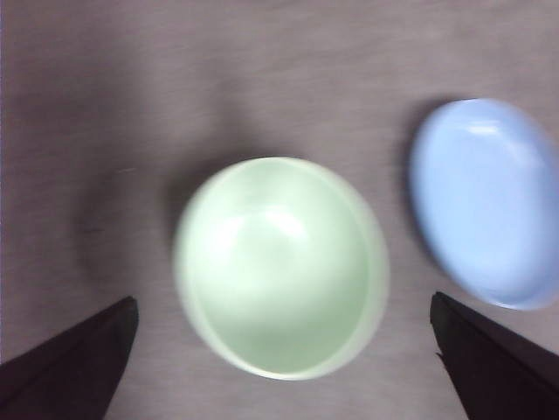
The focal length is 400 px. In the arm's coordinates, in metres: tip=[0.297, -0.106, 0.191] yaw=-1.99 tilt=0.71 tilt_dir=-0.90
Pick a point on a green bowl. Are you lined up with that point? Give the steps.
Green bowl: at (282, 260)
Spot straight below the gripper: (198, 312)
Error right in the picture ≈ 0.063 m
Error up in the picture ≈ 0.039 m
Picture right, in the arm's axes = (cos(yaw), sin(yaw)) = (cos(-1.99), sin(-1.99)) = (-0.407, -0.913)
Picture up, in the arm's axes = (-sin(yaw), cos(yaw)) = (0.913, -0.407)
Move = error right × picture right + error up × picture up = 0.063 × (-0.407, -0.913) + 0.039 × (0.913, -0.407) = (0.010, -0.073) m
New position = tip + move = (0.297, -0.106) + (0.010, -0.073) = (0.307, -0.179) m
Distance to move = √(0.010² + (-0.073)²) = 0.074 m
Lined up (within 0.02 m)? 0.074 ≥ 0.02, so no
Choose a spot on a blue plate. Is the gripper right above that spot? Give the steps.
Blue plate: at (484, 170)
Spot straight below the gripper: (198, 312)
Error right in the picture ≈ 0.274 m
Error up in the picture ≈ 0.136 m
Picture right, in the arm's axes = (cos(yaw), sin(yaw)) = (cos(-1.99), sin(-1.99)) = (-0.407, -0.913)
Picture up, in the arm's axes = (-sin(yaw), cos(yaw)) = (0.913, -0.407)
Move = error right × picture right + error up × picture up = 0.274 × (-0.407, -0.913) + 0.136 × (0.913, -0.407) = (0.013, -0.306) m
New position = tip + move = (0.297, -0.106) + (0.013, -0.306) = (0.310, -0.412) m
Distance to move = √(0.013² + (-0.306)²) = 0.306 m
Lined up (within 0.02 m)? 0.306 ≥ 0.02, so no
